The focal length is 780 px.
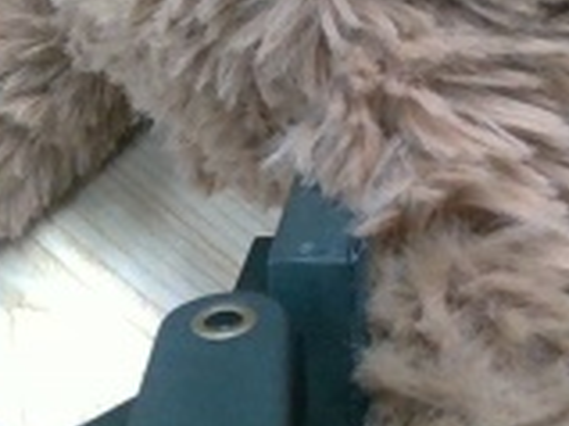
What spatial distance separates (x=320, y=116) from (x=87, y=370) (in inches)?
3.33

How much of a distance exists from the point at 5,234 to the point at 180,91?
0.088 meters

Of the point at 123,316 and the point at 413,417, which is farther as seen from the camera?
the point at 123,316

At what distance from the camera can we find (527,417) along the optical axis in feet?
0.219

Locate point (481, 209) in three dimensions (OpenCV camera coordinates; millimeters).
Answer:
(20, 0, 76)

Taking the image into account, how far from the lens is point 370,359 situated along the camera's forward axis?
0.077m

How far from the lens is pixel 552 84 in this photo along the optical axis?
0.078 meters

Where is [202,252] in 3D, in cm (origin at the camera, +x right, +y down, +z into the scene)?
(-1.5, 0.7, 15.8)

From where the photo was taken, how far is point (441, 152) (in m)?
0.077

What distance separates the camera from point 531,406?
0.067m

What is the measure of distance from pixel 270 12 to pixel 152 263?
0.084m

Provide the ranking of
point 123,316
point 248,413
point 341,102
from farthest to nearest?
point 123,316 → point 341,102 → point 248,413

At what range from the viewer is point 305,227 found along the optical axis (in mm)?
81

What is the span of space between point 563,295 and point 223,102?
0.045m

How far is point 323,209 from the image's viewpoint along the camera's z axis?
84mm

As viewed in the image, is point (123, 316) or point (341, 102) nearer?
point (341, 102)

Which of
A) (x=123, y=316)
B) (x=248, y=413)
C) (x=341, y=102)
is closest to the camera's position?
(x=248, y=413)

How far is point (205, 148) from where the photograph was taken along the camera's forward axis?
101 mm

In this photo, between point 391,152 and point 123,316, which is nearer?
point 391,152

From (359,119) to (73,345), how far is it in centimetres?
9.2

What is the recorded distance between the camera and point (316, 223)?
3.20 inches

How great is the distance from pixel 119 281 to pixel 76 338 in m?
0.013

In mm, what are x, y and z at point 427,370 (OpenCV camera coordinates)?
(14, 15, 73)
